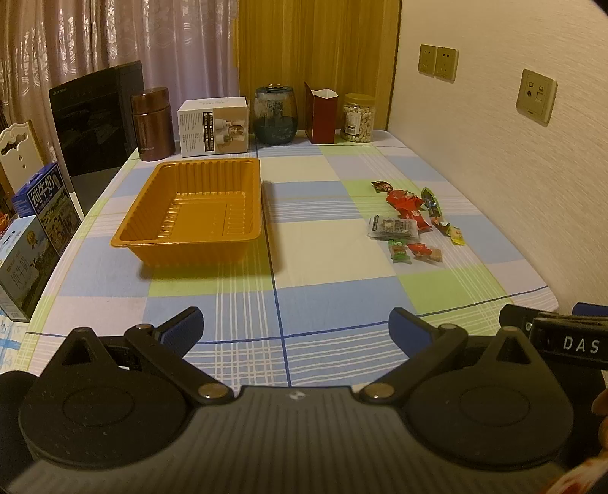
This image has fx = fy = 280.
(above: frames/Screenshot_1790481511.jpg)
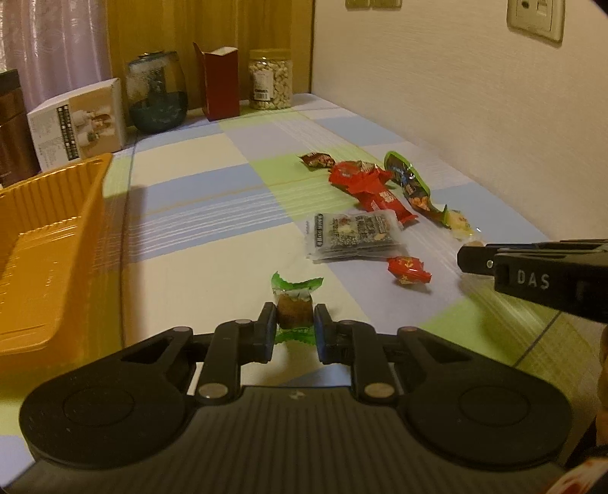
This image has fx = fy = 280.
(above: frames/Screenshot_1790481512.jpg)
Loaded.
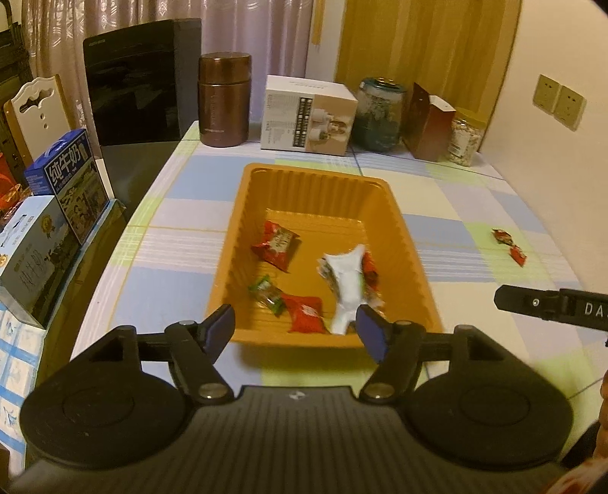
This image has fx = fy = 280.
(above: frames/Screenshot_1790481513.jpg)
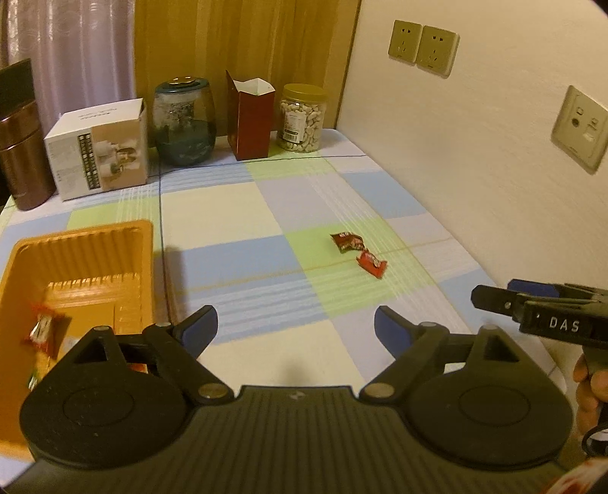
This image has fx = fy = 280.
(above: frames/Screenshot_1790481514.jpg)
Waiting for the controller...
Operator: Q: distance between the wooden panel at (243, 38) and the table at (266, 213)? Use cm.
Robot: 39.2 centimeters
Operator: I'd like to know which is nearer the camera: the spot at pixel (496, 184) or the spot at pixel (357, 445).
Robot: the spot at pixel (357, 445)
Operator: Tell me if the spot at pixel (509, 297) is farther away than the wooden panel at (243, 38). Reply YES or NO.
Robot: NO
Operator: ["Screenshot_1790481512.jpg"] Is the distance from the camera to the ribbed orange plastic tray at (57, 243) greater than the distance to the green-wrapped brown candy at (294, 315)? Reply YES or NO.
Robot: YES
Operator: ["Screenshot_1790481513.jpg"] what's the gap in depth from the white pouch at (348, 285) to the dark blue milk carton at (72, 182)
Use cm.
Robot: 30.3 centimeters
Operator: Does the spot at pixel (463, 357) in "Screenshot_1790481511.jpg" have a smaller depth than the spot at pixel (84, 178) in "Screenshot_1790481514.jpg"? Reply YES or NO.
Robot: YES
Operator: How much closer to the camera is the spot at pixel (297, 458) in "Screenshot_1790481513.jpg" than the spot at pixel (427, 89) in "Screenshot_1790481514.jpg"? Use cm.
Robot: 39.2 centimeters
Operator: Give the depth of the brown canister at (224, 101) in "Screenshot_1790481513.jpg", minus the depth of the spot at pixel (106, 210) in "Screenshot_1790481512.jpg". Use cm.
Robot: 20.2 centimeters
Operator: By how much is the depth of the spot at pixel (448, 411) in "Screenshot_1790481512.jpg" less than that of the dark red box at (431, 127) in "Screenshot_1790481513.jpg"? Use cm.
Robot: 50.9 centimeters
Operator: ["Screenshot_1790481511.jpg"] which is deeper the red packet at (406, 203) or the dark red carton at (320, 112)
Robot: the dark red carton
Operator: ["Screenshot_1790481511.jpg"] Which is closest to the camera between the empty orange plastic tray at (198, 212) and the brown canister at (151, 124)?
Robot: the empty orange plastic tray
